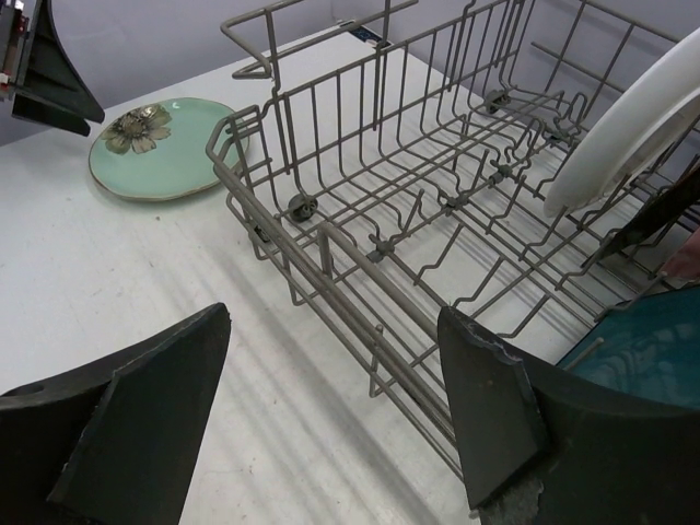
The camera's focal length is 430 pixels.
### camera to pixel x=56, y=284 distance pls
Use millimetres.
446 mm

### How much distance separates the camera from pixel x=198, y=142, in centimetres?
58.2 cm

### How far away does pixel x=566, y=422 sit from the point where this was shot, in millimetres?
64 mm

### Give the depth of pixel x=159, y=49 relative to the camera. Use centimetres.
65.7 cm

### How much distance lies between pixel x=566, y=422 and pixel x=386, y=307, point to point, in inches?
14.2 in

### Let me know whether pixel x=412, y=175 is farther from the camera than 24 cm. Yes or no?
Yes

